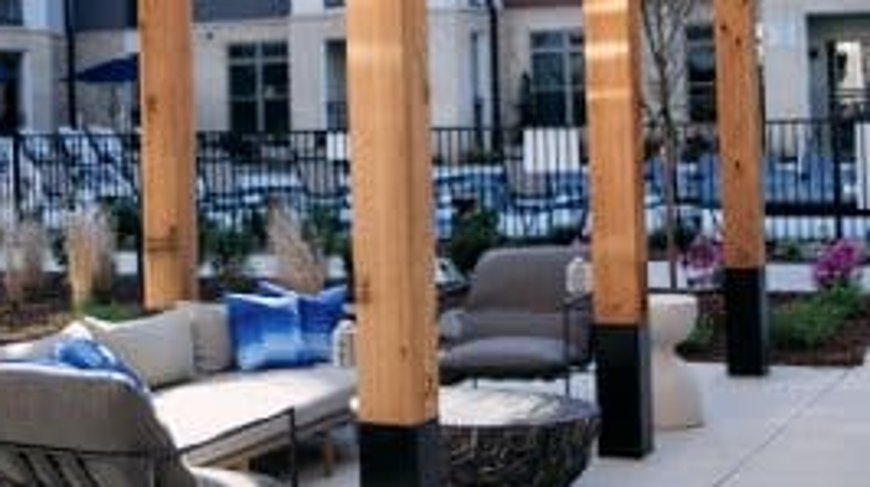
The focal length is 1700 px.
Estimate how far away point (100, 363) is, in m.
5.348
